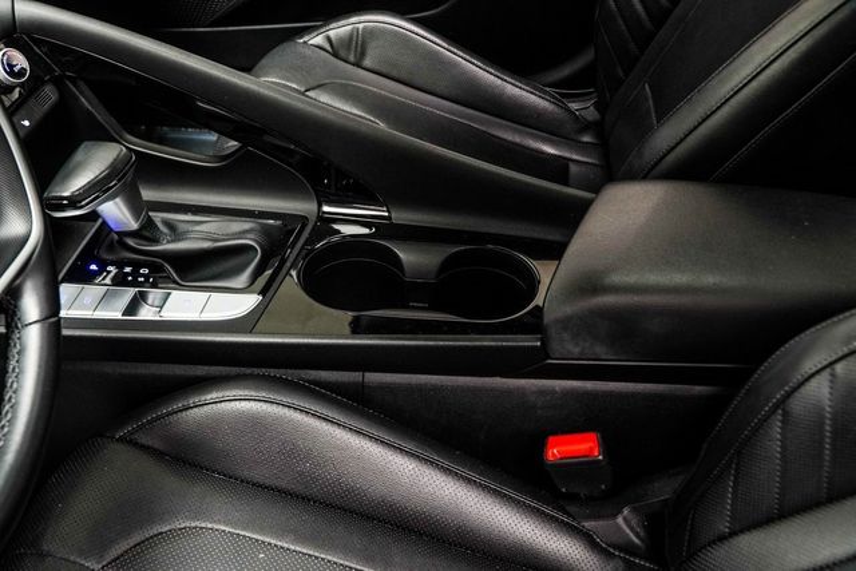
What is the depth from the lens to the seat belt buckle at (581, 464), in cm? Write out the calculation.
Edges: (544, 464), (609, 464)
Real size parallel to the image plane: about 4.8 cm
Size in pixels = 609 - 544 = 65 px
Focal length: about 860 px
Depth = focal length * real size / size in pixels = 860 * 4.8 / 65 = 63.5 cm
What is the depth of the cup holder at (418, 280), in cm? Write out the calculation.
Edges: (298, 271), (539, 286)
Real size parallel to the image plane: about 19.2 cm
Size in pixels = sqrt((539 - 298)^2 + (286 - 271)^2) = 241 px
Depth = focal length * real size / size in pixels = 860 * 19.2 / 241 = 68.5 cm
